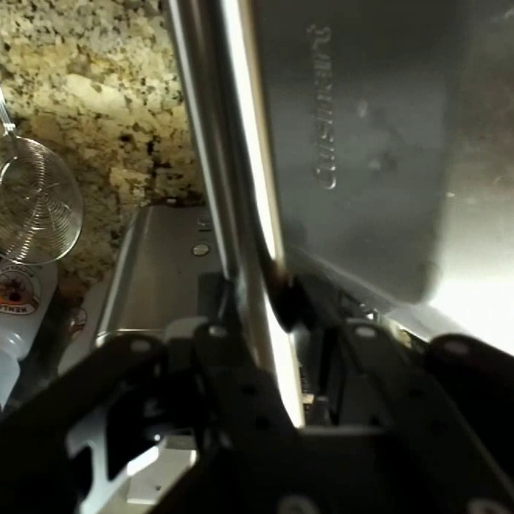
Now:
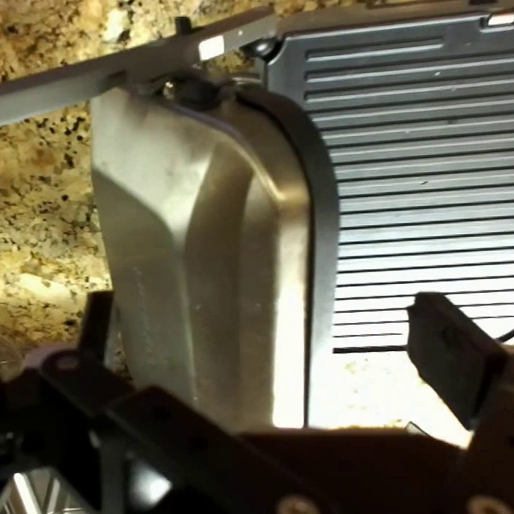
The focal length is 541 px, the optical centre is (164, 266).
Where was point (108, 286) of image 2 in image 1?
[169, 91]
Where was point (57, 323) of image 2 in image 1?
[111, 138]
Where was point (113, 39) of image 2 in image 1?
out of view
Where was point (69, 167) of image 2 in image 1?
out of view
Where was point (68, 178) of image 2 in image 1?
out of view
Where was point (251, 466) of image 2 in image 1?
on the gripper
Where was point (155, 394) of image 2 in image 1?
on the gripper
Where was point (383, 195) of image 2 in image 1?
out of view
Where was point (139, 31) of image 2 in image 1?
out of view
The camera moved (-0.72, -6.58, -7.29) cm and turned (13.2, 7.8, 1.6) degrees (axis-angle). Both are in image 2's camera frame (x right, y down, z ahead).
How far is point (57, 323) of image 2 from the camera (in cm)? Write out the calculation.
Same point in image 1: (111, 138)
Lens distortion: small
With the camera's turn undone = (111, 138) rotated by (-13.2, -7.8, -1.6) degrees = (36, 266)
Disparity in y = 266 - 323 = -57 px
Pixels from centre = 266 - 266 = 0 px
Depth = (focal length · move down - pixels from centre · move ahead) / disparity = (541 · (-6.58) - 0 · (-7.29)) / (-57) = (-3559.78 - 0) / (-57) = -3559.78 / (-57) = 62.5 cm
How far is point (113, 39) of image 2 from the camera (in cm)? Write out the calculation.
Same point in image 1: out of view, so can't triangulate
Depth ≈ 46.4 cm
